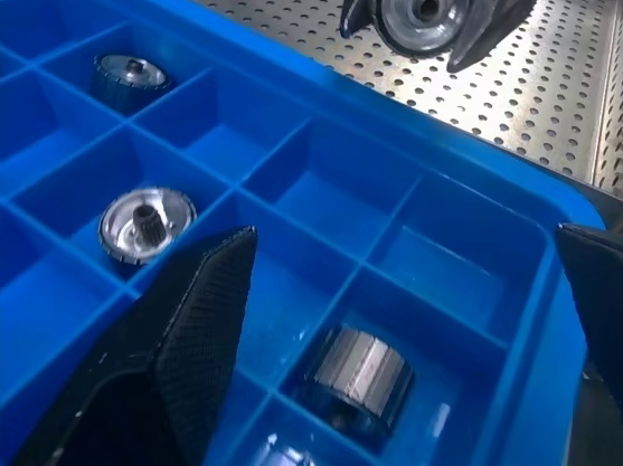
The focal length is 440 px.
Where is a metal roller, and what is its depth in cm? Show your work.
Pixel: (359, 379)
Opposite edges: (314, 362), (401, 406)
Size in the image = √((401 − 314)² + (406 − 362)²) = 97 px
Physical size ≈ 3.2 cm
Depth = focal length × physical size ÷ size in the image = 440 × 3.2 ÷ 97 = 14.5 cm
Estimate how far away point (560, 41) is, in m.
0.41
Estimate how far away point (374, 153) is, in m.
0.18
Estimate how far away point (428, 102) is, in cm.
31.6
